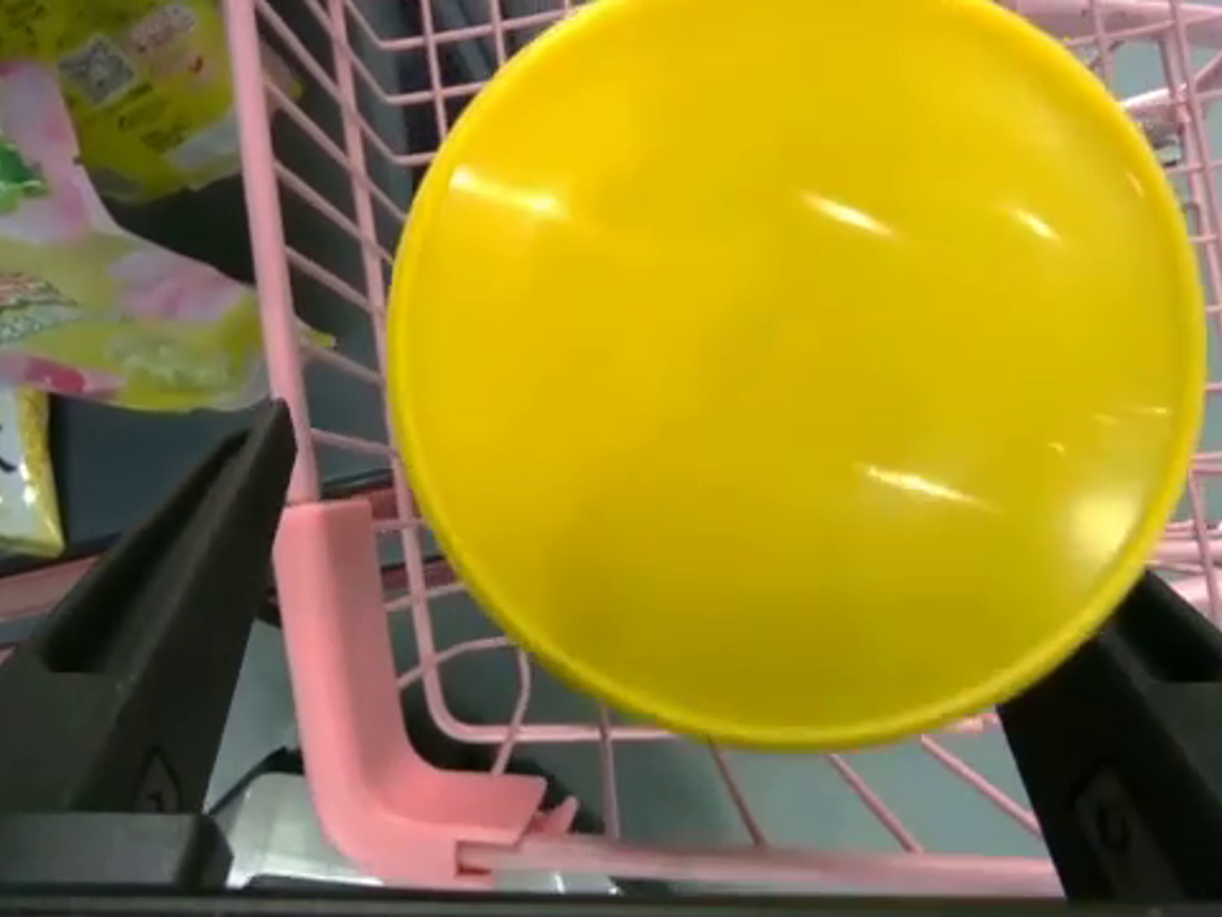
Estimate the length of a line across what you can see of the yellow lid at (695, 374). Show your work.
Actual size ≈ 6.8 cm
Edges: (390, 374), (1202, 374)
Size in the image = 1202 - 390 = 812 px
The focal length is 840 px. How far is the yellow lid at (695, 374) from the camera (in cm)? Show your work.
Depth = focal length × actual size / size in the image = 840 × 6.8 / 812 = 7.0 cm
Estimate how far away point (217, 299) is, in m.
0.31
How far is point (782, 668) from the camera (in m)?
0.07
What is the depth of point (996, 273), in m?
0.07
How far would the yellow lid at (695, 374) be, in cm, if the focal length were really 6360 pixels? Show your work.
Depth = focal length × actual size / size in the image = 6360 × 6.8 / 812 = 53.3 cm
